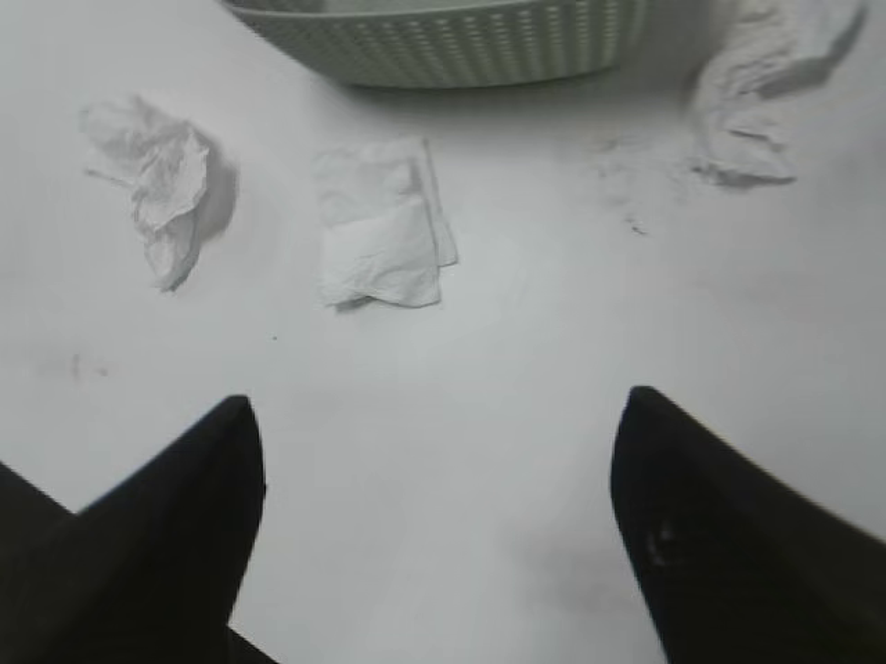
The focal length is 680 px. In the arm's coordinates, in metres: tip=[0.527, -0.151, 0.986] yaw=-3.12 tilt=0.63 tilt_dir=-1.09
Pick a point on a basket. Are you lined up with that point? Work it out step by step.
Basket: pixel (443, 42)
Where the gripper would land if lowered vertically: (567, 412)
Error right in the image ≈ -0.040 m
Error up in the image ≈ 0.155 m
Image right, in the arm's axes = (cos(yaw), sin(yaw)) = (cos(-3.12), sin(-3.12)) = (-1.000, -0.022)
Image up, in the arm's axes = (-sin(yaw), cos(yaw)) = (0.022, -1.000)
Move = error right * image right + error up * image up = -0.040 * (-1.000, -0.022) + 0.155 * (0.022, -1.000) = (0.043, -0.154) m
Target = tip + move = (0.527, -0.151) + (0.043, -0.154) = (0.570, -0.305) m
Length of the move = sqrt(0.043^2 + (-0.154)^2) = 0.160 m
Lined up (within 0.02 m)? 0.160 >= 0.02, so no
